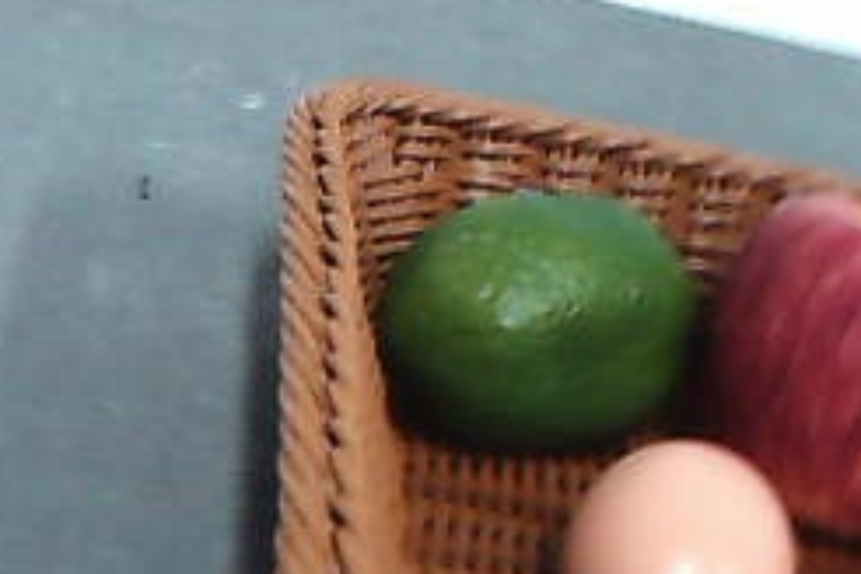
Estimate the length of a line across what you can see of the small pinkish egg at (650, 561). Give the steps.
Physical size: about 4.4 cm
Edge pixels: (558, 561), (796, 561)
Size in pixels = 796 - 558 = 238 px
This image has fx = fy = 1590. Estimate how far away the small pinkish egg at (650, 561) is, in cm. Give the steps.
Depth = focal length * physical size / size in pixels = 1590 * 4.4 / 238 = 29.4 cm
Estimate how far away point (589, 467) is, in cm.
37.2
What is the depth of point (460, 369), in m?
0.339
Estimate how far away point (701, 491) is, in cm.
30.4
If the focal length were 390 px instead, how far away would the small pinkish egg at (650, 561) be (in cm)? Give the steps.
Depth = focal length * physical size / size in pixels = 390 * 4.4 / 238 = 7.2 cm
